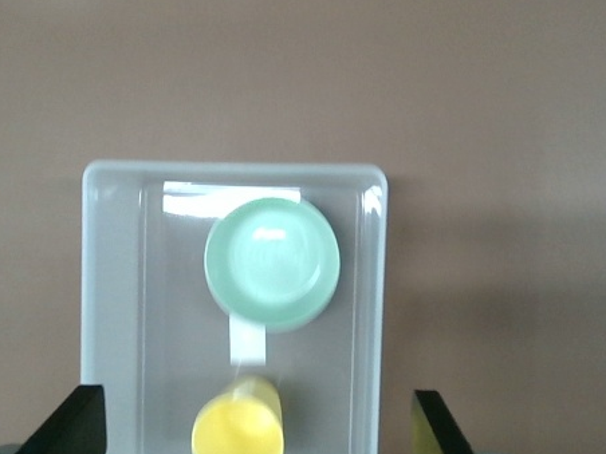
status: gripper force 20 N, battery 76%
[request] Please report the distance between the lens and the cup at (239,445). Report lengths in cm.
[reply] approx. 44 cm
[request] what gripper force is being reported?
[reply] 20 N
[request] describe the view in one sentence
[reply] A mint green bowl and a yellow cup sit in a pale rectangular tray on a brown surface, with dark gripper tips at the lower edges of the frame.
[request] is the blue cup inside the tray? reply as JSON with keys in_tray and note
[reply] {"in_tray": true, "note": "the cup is yellow, not blue"}
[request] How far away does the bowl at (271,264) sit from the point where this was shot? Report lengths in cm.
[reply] approx. 51 cm
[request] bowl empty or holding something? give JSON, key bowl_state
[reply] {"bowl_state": "empty"}
